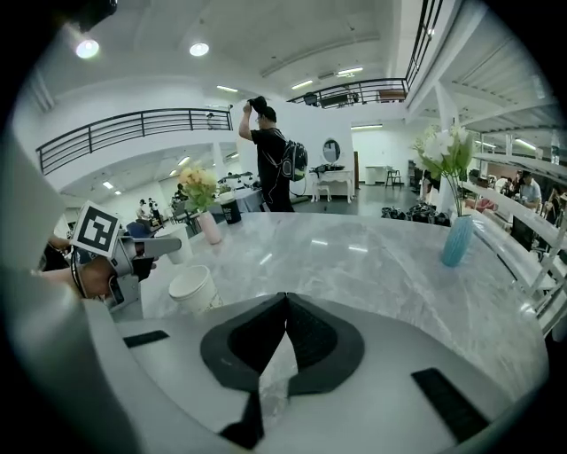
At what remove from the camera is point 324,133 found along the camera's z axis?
282.3 centimetres

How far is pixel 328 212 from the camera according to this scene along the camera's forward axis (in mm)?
2594

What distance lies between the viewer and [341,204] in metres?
2.912

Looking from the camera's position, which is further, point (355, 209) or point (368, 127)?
point (368, 127)

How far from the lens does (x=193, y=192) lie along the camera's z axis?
41.3cm

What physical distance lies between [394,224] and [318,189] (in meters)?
3.072

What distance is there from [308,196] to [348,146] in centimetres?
162.5

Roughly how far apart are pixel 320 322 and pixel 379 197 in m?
3.960

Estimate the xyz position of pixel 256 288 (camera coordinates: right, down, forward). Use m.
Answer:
(-0.064, 0.126, 0.265)

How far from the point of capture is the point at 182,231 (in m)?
0.237

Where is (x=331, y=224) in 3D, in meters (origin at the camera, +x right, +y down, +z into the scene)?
(0.163, -0.015, 0.473)

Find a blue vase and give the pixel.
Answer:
[456, 241]

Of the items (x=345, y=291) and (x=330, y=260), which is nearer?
(x=345, y=291)

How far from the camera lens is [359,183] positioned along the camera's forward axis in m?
4.460

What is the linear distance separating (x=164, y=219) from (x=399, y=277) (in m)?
5.518

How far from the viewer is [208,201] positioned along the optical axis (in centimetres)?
44.4

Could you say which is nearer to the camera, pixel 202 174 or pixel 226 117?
pixel 202 174

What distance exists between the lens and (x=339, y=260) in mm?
302
